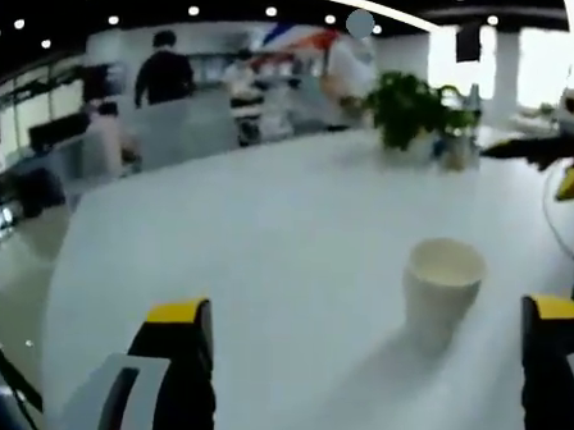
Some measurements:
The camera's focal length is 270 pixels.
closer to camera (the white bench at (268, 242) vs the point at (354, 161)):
white bench at (268, 242)
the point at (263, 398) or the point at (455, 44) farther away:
point at (455, 44)
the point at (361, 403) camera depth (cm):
20.4
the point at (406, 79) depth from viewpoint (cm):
74.9
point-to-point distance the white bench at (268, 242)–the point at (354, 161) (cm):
52.5
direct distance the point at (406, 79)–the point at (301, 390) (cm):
88.6
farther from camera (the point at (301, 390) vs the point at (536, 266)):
point at (536, 266)
